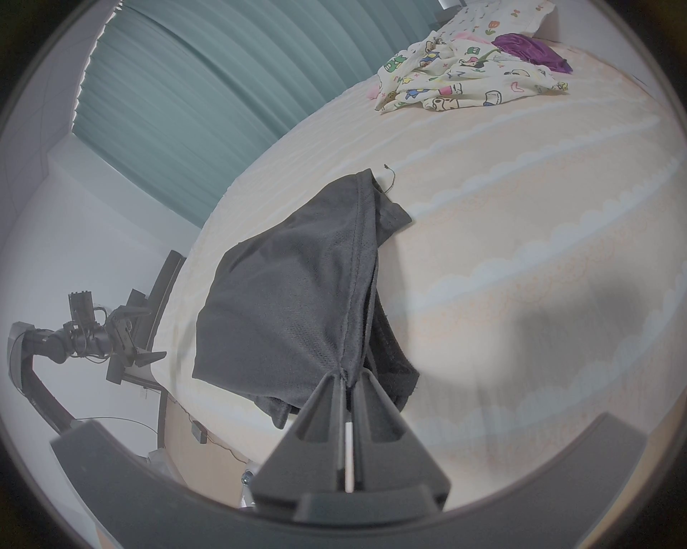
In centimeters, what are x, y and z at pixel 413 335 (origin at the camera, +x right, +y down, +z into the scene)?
(4.1, 3.6, 10.2)

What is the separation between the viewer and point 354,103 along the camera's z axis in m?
0.469

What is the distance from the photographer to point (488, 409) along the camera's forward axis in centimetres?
6.2

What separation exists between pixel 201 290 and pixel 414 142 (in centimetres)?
53.1

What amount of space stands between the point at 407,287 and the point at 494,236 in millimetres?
67

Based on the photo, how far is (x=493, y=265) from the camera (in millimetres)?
91

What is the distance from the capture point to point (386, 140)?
0.223 m

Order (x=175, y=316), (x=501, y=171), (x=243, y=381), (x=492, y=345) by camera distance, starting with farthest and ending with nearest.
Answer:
(x=175, y=316) > (x=243, y=381) > (x=501, y=171) > (x=492, y=345)

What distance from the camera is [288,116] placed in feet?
3.841

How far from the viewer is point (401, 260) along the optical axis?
131 mm

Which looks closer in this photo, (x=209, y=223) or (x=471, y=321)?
(x=471, y=321)

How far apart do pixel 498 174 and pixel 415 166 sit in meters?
0.082

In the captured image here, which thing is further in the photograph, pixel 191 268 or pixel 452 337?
pixel 191 268

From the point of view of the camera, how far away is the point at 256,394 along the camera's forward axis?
0.126 meters

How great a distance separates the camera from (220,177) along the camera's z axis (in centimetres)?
157.3

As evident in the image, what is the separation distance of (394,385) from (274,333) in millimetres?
102

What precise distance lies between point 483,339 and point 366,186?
151mm

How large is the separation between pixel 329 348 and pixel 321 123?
2.379ft

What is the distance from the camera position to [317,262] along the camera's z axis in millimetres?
154

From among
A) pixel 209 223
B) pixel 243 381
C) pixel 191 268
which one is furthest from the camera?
pixel 209 223

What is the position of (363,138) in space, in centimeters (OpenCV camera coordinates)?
(3.5, -23.1, 27.0)

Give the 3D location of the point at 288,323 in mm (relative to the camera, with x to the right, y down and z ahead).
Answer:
(-43, 38, 141)
